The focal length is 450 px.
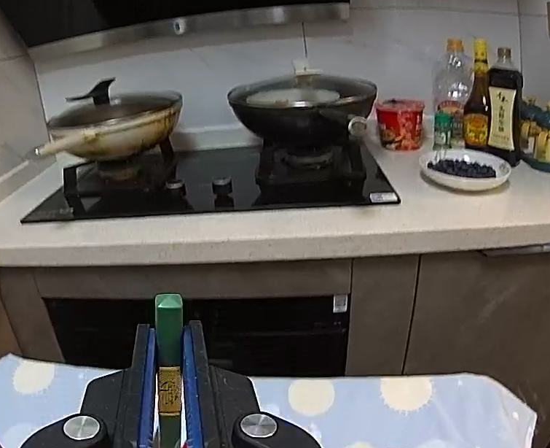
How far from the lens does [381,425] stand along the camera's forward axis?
44.2cm

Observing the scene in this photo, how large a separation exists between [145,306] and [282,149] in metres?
0.440

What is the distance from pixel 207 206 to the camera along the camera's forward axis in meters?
0.854

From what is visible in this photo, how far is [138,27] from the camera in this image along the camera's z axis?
108.0cm

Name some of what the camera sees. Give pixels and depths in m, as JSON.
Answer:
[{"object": "table", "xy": [424, 431], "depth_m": 0.430}, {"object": "green chopstick", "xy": [169, 395], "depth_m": 0.114}, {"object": "hob", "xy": [213, 190], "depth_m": 0.923}]

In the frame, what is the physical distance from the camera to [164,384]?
11.4 centimetres

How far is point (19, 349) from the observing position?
2.791 feet

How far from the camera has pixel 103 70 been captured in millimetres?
1181

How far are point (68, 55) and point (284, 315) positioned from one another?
964mm

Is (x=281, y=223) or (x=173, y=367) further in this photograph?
(x=281, y=223)

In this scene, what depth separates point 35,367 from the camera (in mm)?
504

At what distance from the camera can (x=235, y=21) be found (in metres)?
1.087

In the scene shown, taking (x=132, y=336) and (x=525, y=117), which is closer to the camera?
(x=132, y=336)

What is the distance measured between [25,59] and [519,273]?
1.356 meters

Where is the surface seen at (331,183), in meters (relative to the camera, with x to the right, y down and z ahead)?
(0.116, -0.081, 0.910)

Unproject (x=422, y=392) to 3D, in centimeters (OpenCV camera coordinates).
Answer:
(17.7, 18.7, 47.6)

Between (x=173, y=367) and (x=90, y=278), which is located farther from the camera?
(x=90, y=278)

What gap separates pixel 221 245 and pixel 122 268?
0.188m
